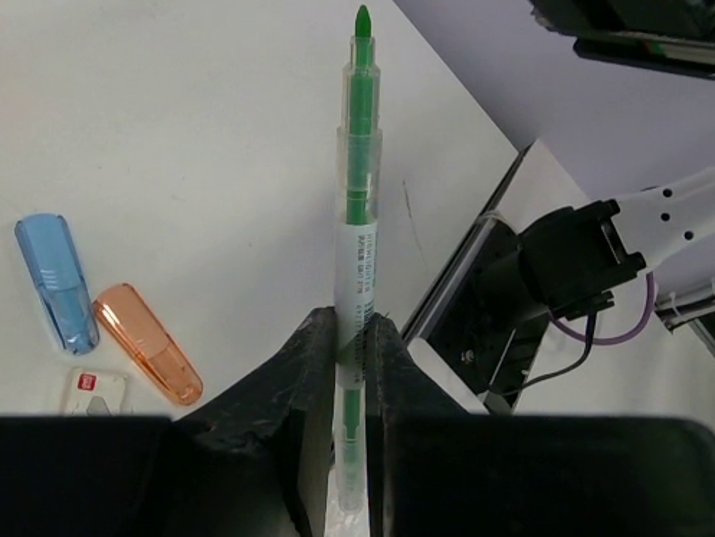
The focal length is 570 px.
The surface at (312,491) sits 82 mm from the camera.
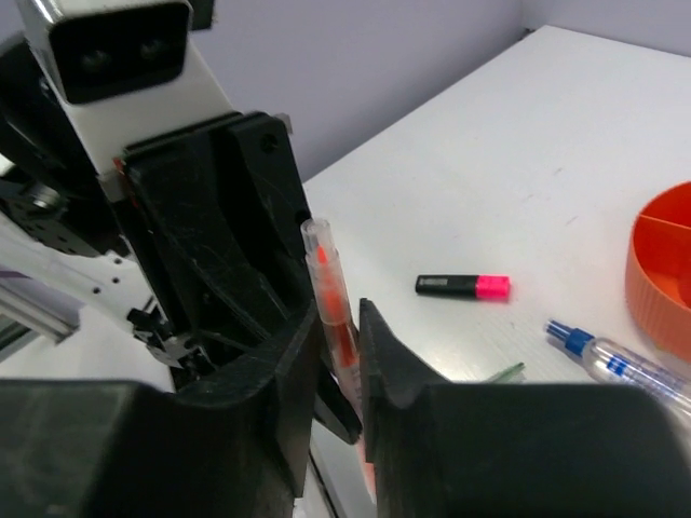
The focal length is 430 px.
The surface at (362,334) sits 115 mm from the camera.
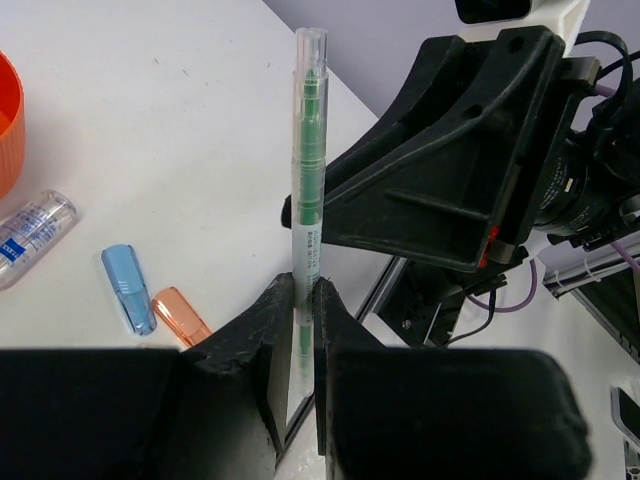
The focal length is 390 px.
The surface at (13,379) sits 32 mm from the camera.
